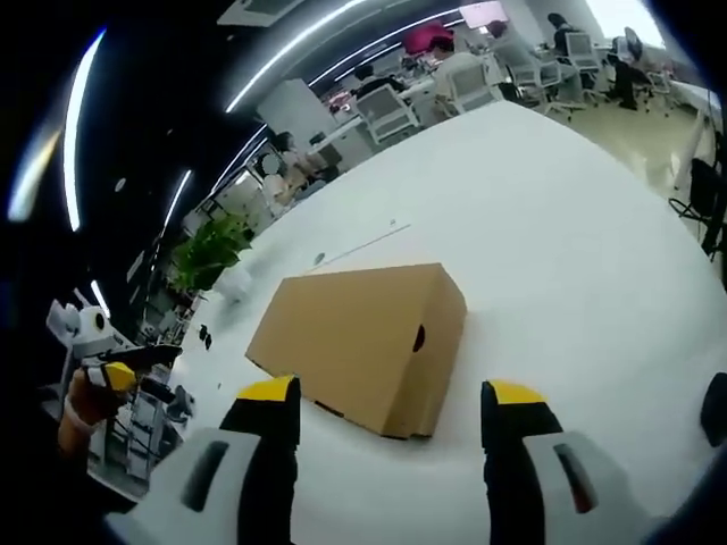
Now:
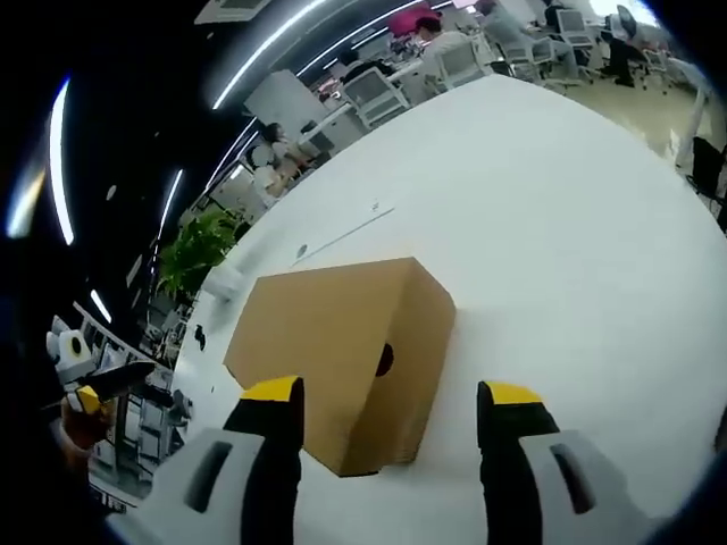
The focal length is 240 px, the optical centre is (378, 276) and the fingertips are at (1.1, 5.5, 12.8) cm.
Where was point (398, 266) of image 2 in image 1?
[425, 270]
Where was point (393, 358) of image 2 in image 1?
[422, 341]
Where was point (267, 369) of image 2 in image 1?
[292, 361]
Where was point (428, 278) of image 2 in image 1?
[449, 281]
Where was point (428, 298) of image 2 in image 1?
[449, 298]
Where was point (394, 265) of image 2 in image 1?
[422, 269]
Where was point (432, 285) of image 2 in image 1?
[452, 287]
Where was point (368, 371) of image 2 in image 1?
[401, 353]
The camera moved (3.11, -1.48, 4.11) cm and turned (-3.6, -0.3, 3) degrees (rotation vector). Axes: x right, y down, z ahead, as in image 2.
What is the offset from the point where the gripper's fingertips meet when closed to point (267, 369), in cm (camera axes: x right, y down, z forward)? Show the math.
Match in image 1: (292, 361)
Lens distortion: too large to triangulate
Estimated depth ≈ 20.6 cm
Right of the camera ≈ -11.0 cm
Down from the camera ≈ 9.2 cm
From the fingertips = (right, down, depth) - fingertips = (-11.0, 9.2, 20.6) - (1.1, 5.5, 12.8) = (-12.1, 3.7, 7.8) cm
Would the fingertips close on that exact spot? no
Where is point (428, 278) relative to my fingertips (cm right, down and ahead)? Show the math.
Match in image 1: (449, 281)
Lens distortion: too large to triangulate
Estimated depth ≈ 17.6 cm
Right of the camera = (x - centre x) × depth / focal length = (428 - 378) × 17.6 / 240 = 3.7 cm
Down from the camera = (y - centre y) × depth / focal length = (278 - 276) × 17.6 / 240 = 0.1 cm
From the fingertips = (right, down, depth) - fingertips = (3.7, 0.1, 17.6) - (1.1, 5.5, 12.8) = (2.6, -5.4, 4.8) cm
Would the fingertips close on that exact spot? no
